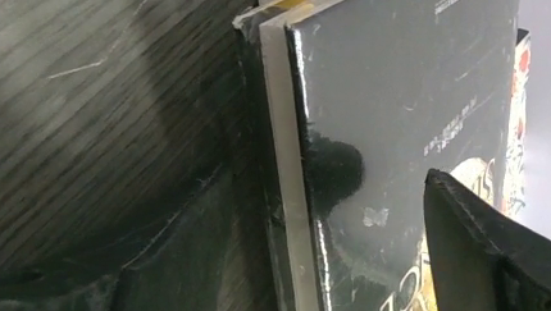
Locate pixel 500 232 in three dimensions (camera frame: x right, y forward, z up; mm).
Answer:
(40, 96, -14)

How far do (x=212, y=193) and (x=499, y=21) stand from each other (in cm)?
13.4

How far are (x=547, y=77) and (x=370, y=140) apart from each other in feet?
0.97

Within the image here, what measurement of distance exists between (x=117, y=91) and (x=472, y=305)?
8.3 centimetres

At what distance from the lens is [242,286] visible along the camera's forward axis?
182 millimetres

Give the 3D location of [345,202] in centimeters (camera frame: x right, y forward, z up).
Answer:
(1.8, 14.0, -1.2)

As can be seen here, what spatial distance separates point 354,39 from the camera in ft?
0.41

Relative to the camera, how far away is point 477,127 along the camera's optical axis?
8.03 inches

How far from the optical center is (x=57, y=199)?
0.12 m

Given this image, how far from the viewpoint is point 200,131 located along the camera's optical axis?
0.15 meters

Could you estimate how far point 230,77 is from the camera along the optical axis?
0.488 feet

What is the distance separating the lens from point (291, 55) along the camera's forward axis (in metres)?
0.11

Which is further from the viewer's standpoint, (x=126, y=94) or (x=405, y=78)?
(x=405, y=78)

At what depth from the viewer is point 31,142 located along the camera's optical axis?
0.11 m

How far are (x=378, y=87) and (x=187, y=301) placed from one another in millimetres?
68

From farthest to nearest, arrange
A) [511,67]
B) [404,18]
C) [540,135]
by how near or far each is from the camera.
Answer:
[540,135] → [511,67] → [404,18]

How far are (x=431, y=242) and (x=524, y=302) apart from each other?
6.6 centimetres

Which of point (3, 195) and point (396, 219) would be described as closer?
point (3, 195)

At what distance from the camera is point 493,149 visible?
0.23 m

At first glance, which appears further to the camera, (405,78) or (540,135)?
(540,135)

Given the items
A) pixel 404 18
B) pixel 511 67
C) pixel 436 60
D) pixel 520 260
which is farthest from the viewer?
pixel 511 67

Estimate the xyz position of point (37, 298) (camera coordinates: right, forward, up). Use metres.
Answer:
(-0.026, 0.066, -0.016)

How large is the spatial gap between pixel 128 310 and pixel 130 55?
0.199ft
